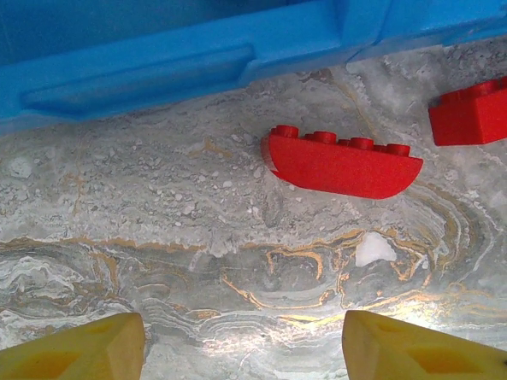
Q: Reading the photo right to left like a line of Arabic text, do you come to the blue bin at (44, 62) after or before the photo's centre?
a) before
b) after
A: b)
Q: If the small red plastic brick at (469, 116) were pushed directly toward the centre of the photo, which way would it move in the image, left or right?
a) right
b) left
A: b)
